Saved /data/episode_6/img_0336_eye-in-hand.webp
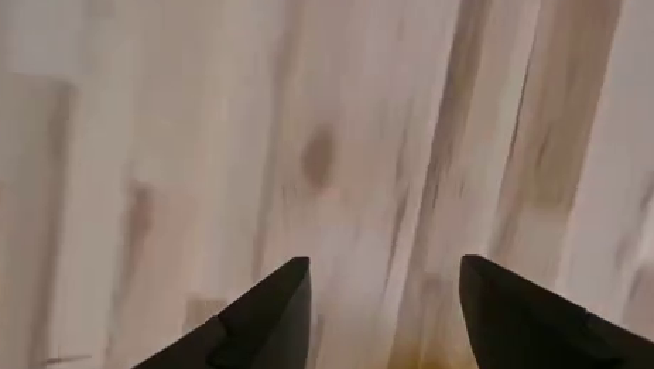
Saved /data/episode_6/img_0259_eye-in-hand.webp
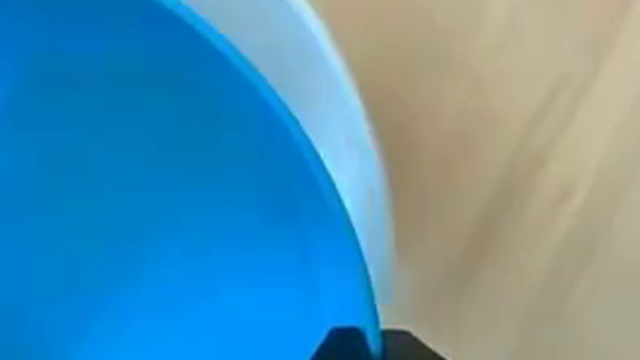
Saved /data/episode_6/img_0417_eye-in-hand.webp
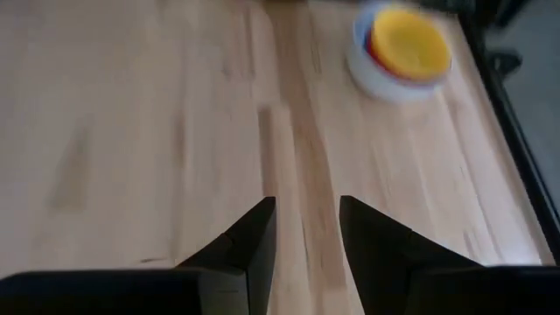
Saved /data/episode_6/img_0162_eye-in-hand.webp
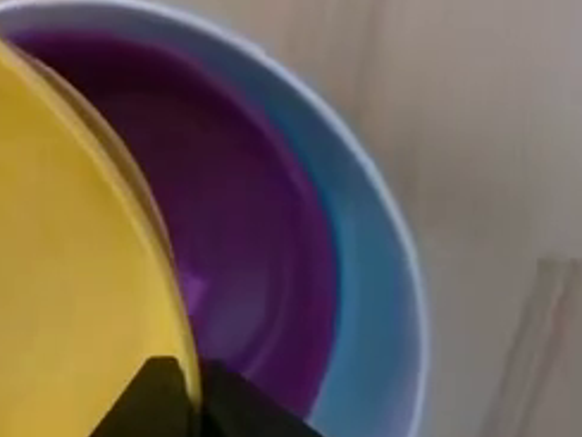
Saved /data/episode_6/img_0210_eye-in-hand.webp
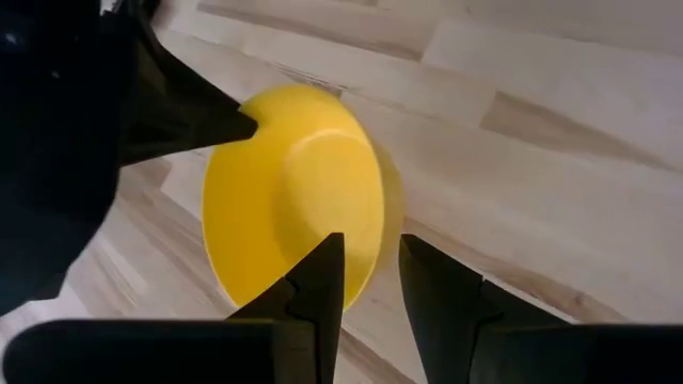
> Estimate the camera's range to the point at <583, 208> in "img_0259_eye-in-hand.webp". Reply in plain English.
The camera is separated from the point at <583, 208> in "img_0259_eye-in-hand.webp" by 18.4 cm.
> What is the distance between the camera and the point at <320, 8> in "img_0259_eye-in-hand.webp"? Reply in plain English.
Judging by eye, the point at <320, 8> in "img_0259_eye-in-hand.webp" is 18.9 cm from the camera.
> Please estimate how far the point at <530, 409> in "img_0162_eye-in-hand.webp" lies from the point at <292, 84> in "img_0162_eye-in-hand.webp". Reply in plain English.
The segment joining the point at <530, 409> in "img_0162_eye-in-hand.webp" and the point at <292, 84> in "img_0162_eye-in-hand.webp" has a length of 12.4 cm.
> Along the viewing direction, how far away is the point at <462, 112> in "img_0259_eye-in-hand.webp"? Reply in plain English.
The range from the camera to the point at <462, 112> in "img_0259_eye-in-hand.webp" is 18.6 cm.
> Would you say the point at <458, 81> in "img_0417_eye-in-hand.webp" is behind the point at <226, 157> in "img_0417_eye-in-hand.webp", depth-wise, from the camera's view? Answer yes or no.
Yes
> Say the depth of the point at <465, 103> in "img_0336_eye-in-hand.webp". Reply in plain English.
From the lens, the point at <465, 103> in "img_0336_eye-in-hand.webp" is about 26.2 cm away.
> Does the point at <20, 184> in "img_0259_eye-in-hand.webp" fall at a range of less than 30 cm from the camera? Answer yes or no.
Yes
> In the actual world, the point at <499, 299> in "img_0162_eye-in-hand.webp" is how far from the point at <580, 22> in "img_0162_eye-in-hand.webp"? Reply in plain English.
The actual distance between the point at <499, 299> in "img_0162_eye-in-hand.webp" and the point at <580, 22> in "img_0162_eye-in-hand.webp" is close to 7.2 cm.
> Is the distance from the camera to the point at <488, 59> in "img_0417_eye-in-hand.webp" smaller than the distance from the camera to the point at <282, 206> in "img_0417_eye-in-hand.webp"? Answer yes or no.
No
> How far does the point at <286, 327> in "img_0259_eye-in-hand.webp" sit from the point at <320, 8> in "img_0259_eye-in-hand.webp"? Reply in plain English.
A string stretched from the point at <320, 8> in "img_0259_eye-in-hand.webp" to the point at <286, 327> in "img_0259_eye-in-hand.webp" would measure 8.8 cm.
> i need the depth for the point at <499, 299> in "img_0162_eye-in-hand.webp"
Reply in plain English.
Looking through the camera, the point at <499, 299> in "img_0162_eye-in-hand.webp" is about 22.3 cm away.
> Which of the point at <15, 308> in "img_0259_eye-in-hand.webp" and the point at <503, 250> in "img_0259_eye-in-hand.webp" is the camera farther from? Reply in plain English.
Of the pair the point at <15, 308> in "img_0259_eye-in-hand.webp" and the point at <503, 250> in "img_0259_eye-in-hand.webp", the one farther out is the point at <503, 250> in "img_0259_eye-in-hand.webp".
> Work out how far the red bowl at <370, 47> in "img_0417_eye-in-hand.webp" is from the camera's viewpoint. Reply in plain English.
The distance between the lens and the red bowl at <370, 47> in "img_0417_eye-in-hand.webp" is 37.6 cm.
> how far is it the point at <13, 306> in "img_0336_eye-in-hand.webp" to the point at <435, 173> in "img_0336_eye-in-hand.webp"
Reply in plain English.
A straight line from the point at <13, 306> in "img_0336_eye-in-hand.webp" to the point at <435, 173> in "img_0336_eye-in-hand.webp" would be 28.7 cm long.
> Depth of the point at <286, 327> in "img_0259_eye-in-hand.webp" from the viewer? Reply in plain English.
Judging by eye, the point at <286, 327> in "img_0259_eye-in-hand.webp" is 13.0 cm from the camera.
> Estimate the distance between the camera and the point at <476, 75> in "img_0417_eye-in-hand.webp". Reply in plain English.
The estimated depth of the point at <476, 75> in "img_0417_eye-in-hand.webp" from the camera is 49.5 cm.
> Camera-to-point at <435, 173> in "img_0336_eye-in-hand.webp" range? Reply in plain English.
Judging by eye, the point at <435, 173> in "img_0336_eye-in-hand.webp" is 26.8 cm from the camera.
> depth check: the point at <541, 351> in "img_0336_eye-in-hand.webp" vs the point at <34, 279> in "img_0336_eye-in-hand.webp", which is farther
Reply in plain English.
Checking the point at <541, 351> in "img_0336_eye-in-hand.webp" against the point at <34, 279> in "img_0336_eye-in-hand.webp", the farther from the camera turns out to be the point at <34, 279> in "img_0336_eye-in-hand.webp".
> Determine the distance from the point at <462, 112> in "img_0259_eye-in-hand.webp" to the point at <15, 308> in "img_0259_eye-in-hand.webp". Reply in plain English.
The point at <462, 112> in "img_0259_eye-in-hand.webp" and the point at <15, 308> in "img_0259_eye-in-hand.webp" sit about 10.8 cm from each other.
